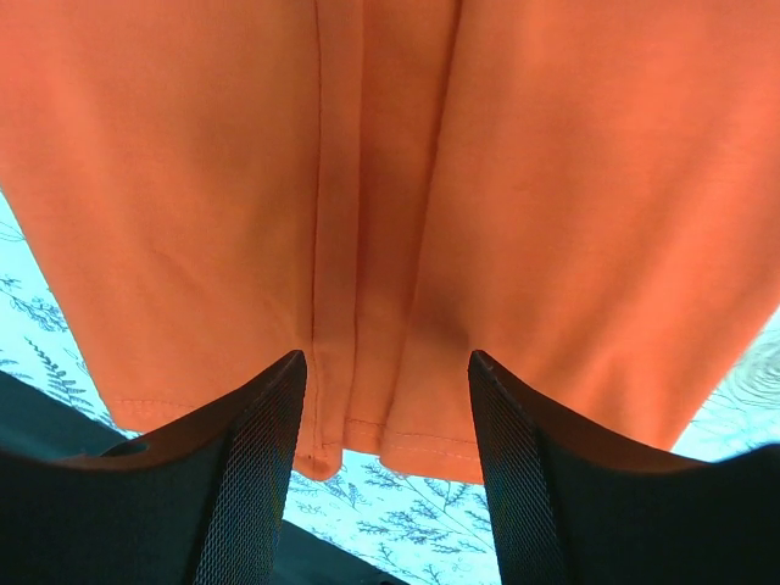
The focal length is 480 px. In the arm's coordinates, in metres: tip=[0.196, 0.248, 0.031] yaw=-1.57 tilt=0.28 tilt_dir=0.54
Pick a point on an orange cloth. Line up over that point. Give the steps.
Orange cloth: at (388, 188)
Spot straight below the gripper: (392, 331)
Gap right in the image ≈ -0.001 m
Gap up in the image ≈ 0.051 m
Image right, in the arm's axes = (cos(yaw), sin(yaw)) = (cos(-1.57), sin(-1.57)) = (0.001, -1.000)
Image up, in the arm's axes = (-sin(yaw), cos(yaw)) = (1.000, 0.001)
Move = gap right × image right + gap up × image up = -0.001 × (0.001, -1.000) + 0.051 × (1.000, 0.001) = (0.051, 0.001) m
New position = tip + move = (0.196, 0.248) + (0.051, 0.001) = (0.247, 0.249) m
Length of the move = √(0.051² + 0.001²) = 0.051 m
Already lined up (within 0.02 m)? 0.051 ≥ 0.02, so no
